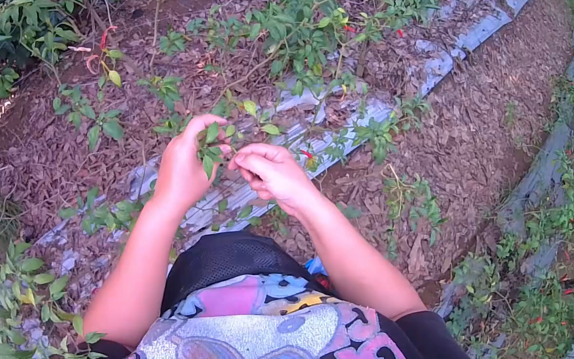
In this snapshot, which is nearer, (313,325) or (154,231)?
(313,325)

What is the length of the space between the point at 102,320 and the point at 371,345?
1.018 ft

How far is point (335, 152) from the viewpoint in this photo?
4.586ft

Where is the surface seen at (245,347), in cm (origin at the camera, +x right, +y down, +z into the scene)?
(-3.2, 15.0, 23.6)

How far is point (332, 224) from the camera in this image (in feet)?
1.242

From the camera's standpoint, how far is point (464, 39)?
1.733m

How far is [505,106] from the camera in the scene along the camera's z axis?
168.3 cm

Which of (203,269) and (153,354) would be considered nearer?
(153,354)

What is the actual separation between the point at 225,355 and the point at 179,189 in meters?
0.203

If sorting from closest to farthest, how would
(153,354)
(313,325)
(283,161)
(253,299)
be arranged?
1. (153,354)
2. (313,325)
3. (253,299)
4. (283,161)

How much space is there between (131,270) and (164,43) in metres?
1.668

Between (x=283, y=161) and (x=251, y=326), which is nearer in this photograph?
(x=251, y=326)

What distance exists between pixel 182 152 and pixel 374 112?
131.8cm

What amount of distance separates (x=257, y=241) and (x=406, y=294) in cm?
23.5

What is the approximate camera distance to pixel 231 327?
264mm

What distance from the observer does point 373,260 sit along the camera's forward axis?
37.2cm

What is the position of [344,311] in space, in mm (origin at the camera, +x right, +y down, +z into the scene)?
(58, 121, 258)

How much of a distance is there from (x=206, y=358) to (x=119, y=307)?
172 millimetres

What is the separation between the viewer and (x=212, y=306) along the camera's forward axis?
1.099ft

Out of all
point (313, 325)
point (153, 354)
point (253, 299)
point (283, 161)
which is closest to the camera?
point (153, 354)

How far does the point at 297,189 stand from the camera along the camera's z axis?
0.384 metres

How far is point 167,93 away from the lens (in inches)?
17.38

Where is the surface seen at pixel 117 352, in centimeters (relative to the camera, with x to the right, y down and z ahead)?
(-17.3, 18.5, 24.0)
